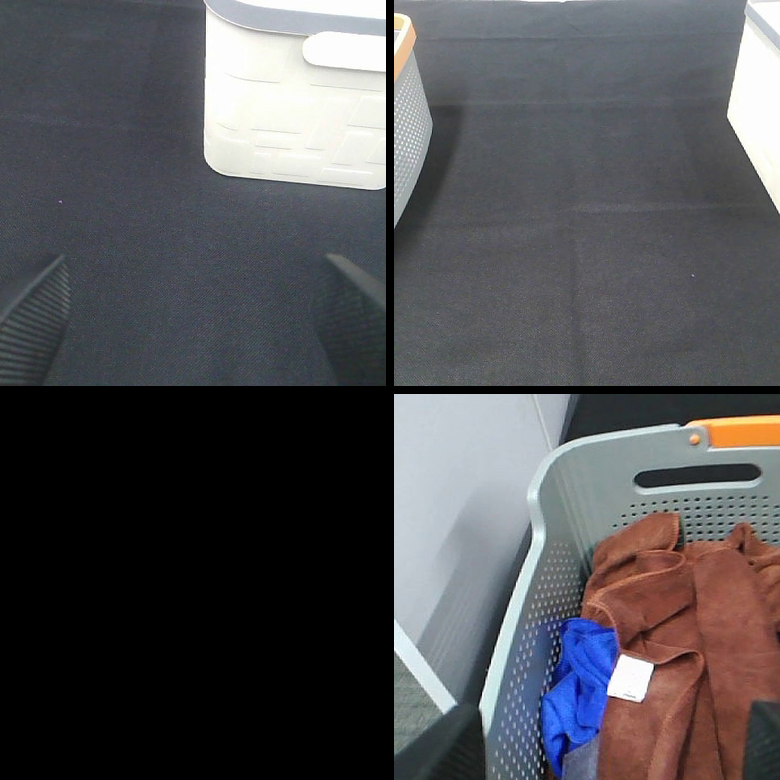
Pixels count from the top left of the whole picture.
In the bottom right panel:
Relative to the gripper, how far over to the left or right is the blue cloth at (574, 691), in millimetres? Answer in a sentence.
Measured sideways from the fingers, the position of the blue cloth at (574, 691) is 27 mm to the left.
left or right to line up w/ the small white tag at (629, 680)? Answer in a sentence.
The lateral correction needed for the small white tag at (629, 680) is to the right.
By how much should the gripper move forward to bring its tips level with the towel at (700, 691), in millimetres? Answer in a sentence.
Projected onto the approach axis, the distance from the fingertips to the towel at (700, 691) comes to 246 mm.
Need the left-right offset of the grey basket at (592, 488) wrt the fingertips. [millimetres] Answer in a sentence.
For the fingers to line up with the grey basket at (592, 488), the hand should shift 13 mm to the left.
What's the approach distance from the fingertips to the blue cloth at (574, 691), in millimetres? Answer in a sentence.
The approach-axis offset between the TCP and the blue cloth at (574, 691) is 293 mm.
